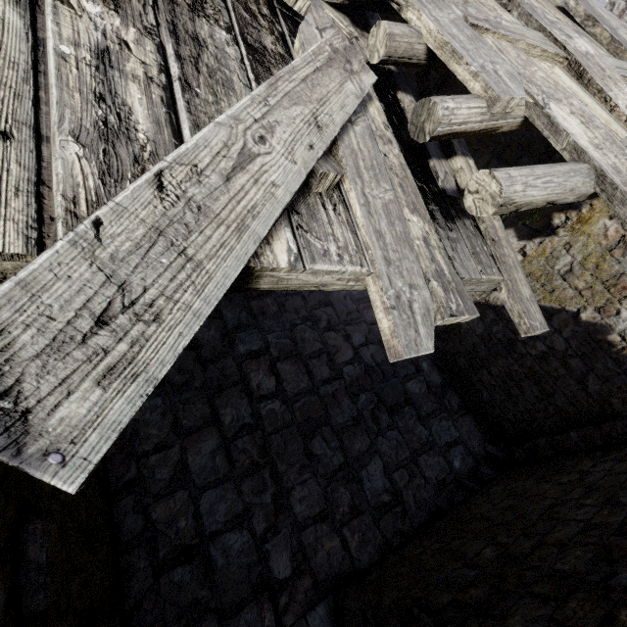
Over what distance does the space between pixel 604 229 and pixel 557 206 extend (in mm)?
961

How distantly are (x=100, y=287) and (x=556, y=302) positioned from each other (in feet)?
27.5

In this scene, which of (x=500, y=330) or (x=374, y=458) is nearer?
(x=374, y=458)

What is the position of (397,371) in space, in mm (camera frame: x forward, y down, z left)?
(9125, 1697, -2438)

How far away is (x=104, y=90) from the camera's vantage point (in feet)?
5.10

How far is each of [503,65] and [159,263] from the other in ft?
12.5

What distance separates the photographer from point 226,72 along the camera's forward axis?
2.19m

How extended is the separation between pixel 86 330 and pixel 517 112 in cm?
404

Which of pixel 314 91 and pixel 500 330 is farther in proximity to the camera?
pixel 500 330

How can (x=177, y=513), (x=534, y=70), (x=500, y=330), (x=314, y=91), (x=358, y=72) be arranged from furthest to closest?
(x=500, y=330) → (x=177, y=513) → (x=534, y=70) → (x=358, y=72) → (x=314, y=91)

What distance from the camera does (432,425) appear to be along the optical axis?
27.8ft

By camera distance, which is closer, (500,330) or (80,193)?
(80,193)

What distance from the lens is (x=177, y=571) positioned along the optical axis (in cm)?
543

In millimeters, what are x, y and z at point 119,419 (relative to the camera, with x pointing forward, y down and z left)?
(1025, 348, 636)

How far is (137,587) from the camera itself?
5188mm

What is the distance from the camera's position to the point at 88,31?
1.64 metres

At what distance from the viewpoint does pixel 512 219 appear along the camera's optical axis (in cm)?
675

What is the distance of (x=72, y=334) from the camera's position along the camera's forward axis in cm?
104

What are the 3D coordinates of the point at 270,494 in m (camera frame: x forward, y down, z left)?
(6.54, 3.77, 0.89)

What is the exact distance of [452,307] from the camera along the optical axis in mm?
2635

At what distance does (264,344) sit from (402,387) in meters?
4.07

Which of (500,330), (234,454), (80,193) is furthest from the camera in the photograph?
(500,330)

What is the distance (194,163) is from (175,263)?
22.0 inches
